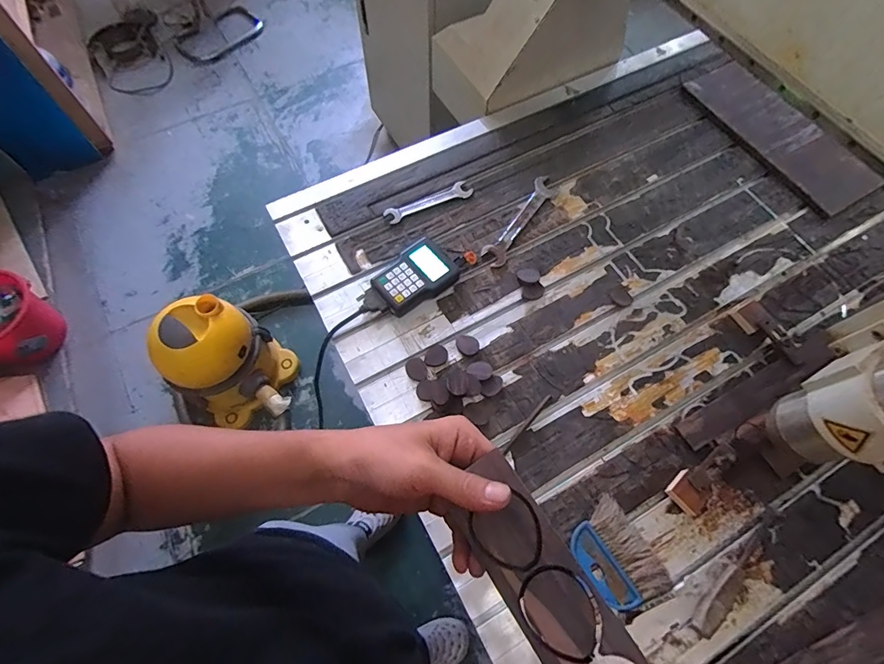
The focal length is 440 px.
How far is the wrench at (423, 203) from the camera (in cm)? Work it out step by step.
Edges: (384, 218), (472, 186)
Actual size parallel to the image plane ≈ 19.4 cm
Size in the image = √((472 − 384)² + (218 − 186)²) = 94 px
Distance = focal length × actual size / size in the image = 440 × 19.4 / 94 = 90.8 cm
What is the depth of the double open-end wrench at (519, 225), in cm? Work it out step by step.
Edges: (545, 177), (481, 259)
Actual size parallel to the image plane ≈ 21.3 cm
Size in the image = √((545 − 481)² + (259 − 177)²) = 104 px
Distance = focal length × actual size / size in the image = 440 × 21.3 / 104 = 90.1 cm
